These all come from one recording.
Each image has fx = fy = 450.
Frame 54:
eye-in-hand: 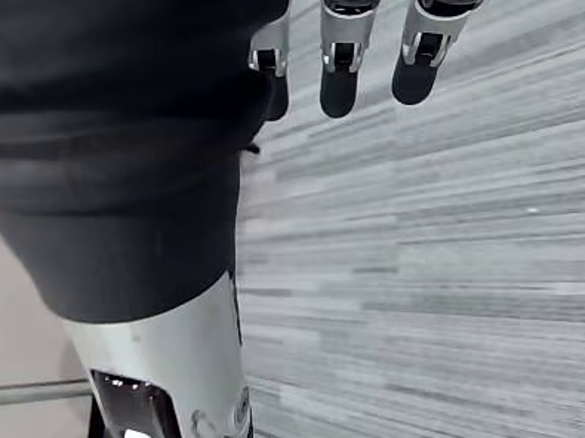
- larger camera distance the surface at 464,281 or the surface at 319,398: the surface at 319,398
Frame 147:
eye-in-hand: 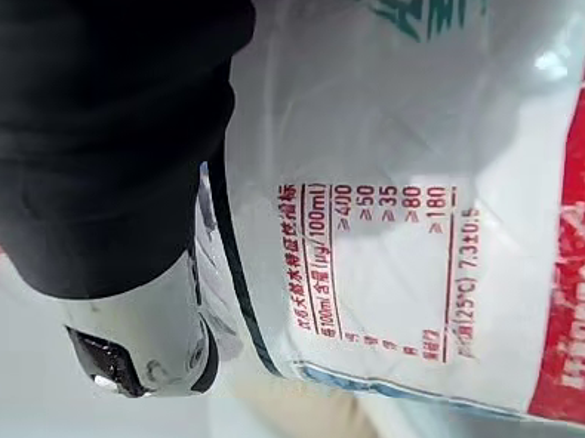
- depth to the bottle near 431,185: 0.07 m
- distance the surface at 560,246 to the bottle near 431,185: 0.02 m
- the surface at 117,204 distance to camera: 0.05 m
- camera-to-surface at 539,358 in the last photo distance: 0.07 m
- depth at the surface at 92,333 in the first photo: 0.07 m
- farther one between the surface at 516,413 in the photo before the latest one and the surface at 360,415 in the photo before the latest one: the surface at 360,415 in the photo before the latest one
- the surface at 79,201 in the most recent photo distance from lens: 0.05 m
